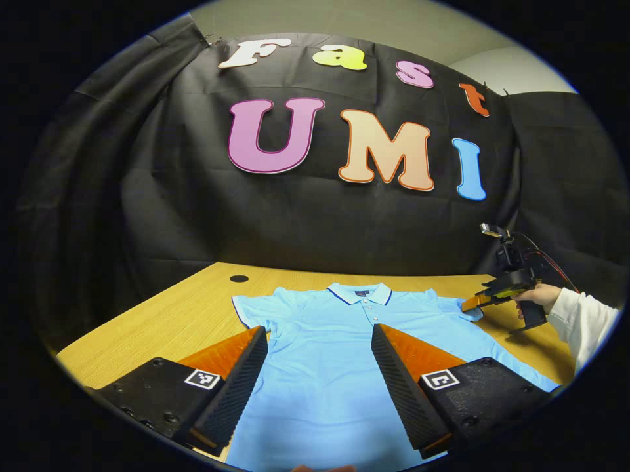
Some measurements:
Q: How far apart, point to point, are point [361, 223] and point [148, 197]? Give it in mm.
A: 749mm
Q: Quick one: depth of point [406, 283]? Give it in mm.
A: 571mm
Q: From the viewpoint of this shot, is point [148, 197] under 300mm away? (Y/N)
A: N
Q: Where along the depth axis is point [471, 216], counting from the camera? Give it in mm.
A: 601mm
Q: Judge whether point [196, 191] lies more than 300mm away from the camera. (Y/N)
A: Y
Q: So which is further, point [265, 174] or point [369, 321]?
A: point [265, 174]
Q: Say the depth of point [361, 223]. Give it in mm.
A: 616mm
